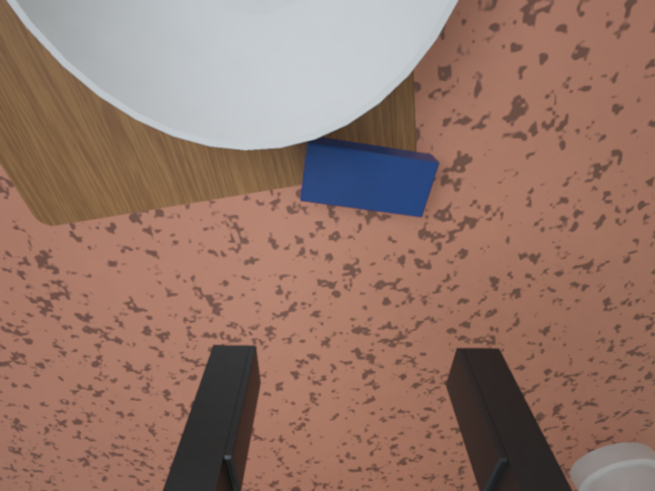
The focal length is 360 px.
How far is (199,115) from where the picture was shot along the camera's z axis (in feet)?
0.554

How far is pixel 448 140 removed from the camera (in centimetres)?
21.8

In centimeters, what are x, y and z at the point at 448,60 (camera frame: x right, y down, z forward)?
(6.6, -10.0, 19.6)

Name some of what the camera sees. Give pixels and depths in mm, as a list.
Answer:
- block [367, 176]: 207 mm

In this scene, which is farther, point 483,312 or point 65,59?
point 483,312

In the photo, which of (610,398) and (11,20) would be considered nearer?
(11,20)

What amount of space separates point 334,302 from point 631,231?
21.6cm

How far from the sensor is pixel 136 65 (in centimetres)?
16.5

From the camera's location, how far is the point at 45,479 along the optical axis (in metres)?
0.391

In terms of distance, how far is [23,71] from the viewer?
192 millimetres

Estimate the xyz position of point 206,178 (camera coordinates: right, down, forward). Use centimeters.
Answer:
(-7.5, -4.1, 22.5)

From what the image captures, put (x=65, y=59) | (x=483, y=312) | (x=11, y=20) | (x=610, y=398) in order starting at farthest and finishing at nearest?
(x=610, y=398)
(x=483, y=312)
(x=11, y=20)
(x=65, y=59)

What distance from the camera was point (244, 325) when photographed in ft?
0.942

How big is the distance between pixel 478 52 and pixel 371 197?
9.5 centimetres

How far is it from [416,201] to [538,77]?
9.4 cm

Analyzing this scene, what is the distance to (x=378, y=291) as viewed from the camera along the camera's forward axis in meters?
0.274

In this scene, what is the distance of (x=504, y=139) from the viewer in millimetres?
218

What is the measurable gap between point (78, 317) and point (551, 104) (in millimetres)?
355
